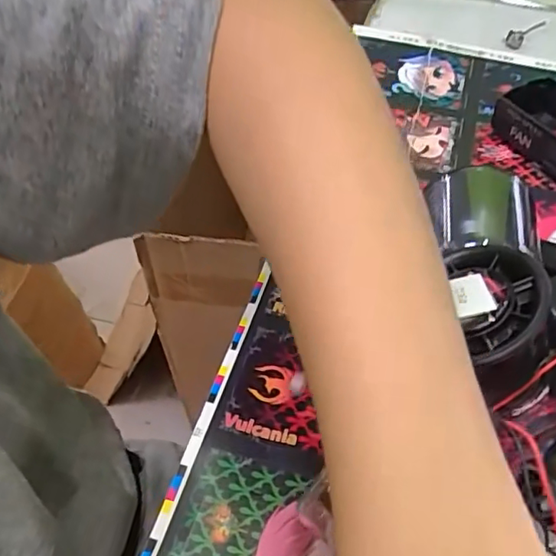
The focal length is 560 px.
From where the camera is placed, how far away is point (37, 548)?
236mm

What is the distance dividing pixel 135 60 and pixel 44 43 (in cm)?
2.5

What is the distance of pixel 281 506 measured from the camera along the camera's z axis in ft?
0.712

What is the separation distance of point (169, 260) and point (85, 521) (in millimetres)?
375

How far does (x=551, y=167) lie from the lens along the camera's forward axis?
33.2 cm

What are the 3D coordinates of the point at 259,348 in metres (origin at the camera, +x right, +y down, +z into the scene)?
(-0.009, 0.034, 0.265)

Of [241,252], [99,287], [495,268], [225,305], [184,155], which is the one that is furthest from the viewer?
[99,287]

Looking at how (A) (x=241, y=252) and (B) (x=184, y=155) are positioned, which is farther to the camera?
(A) (x=241, y=252)

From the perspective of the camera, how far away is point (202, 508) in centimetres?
21.3

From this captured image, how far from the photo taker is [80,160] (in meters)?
0.193

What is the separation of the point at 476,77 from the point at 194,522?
0.351 m

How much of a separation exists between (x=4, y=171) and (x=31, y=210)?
0.060 ft

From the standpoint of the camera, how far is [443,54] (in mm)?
412

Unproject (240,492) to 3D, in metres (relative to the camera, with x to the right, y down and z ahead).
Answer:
(-0.015, 0.086, 0.220)

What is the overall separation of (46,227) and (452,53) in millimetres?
324

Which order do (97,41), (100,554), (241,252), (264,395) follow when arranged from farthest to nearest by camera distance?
(241,252) > (100,554) > (264,395) > (97,41)

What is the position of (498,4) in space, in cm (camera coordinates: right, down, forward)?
(19.1, -23.4, 49.2)

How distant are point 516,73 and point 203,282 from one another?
40.0cm

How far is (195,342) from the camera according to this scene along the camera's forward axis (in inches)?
29.52

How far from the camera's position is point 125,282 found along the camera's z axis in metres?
1.148

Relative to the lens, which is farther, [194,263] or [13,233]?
[194,263]

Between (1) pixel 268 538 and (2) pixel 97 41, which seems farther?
(1) pixel 268 538

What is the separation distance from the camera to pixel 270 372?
0.840ft
